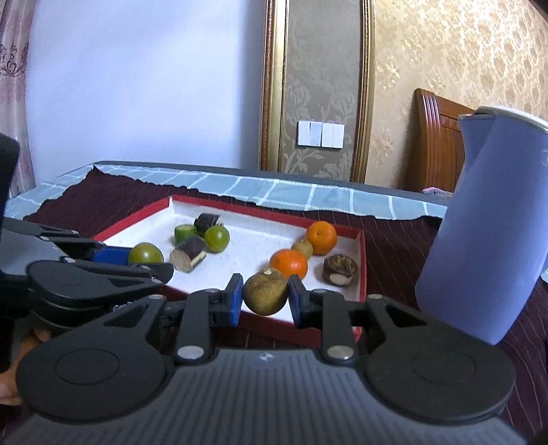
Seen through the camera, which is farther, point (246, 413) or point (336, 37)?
point (336, 37)

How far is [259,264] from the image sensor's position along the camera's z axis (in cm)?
31.1

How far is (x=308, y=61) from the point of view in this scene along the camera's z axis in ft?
2.568

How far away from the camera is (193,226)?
1.111ft

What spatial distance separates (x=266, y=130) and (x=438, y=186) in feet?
2.401

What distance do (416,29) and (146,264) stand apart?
4.163ft

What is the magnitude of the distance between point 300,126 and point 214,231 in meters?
0.670

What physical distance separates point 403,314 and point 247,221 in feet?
1.064

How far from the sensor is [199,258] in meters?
0.289

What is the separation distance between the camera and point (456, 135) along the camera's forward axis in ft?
2.792

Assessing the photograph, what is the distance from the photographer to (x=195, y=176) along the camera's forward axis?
64.4 cm

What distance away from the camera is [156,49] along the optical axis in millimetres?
811

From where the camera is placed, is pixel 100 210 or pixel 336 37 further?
pixel 336 37

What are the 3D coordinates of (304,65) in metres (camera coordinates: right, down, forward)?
(0.140, -0.538, 0.789)

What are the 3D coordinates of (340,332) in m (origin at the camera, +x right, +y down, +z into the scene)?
(0.021, 0.033, 0.065)

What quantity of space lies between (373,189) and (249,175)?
32.4cm

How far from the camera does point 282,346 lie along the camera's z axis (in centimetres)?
20.2

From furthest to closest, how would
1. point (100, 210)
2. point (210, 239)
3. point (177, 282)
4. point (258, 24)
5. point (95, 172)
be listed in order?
point (258, 24)
point (95, 172)
point (100, 210)
point (210, 239)
point (177, 282)

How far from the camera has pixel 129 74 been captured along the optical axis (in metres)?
0.845

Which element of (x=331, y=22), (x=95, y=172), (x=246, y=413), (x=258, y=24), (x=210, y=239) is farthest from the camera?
(x=258, y=24)

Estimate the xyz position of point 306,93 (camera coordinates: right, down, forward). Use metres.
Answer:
(0.146, -0.439, 0.829)

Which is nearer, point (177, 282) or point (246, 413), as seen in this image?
point (246, 413)

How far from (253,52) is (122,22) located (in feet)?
2.070
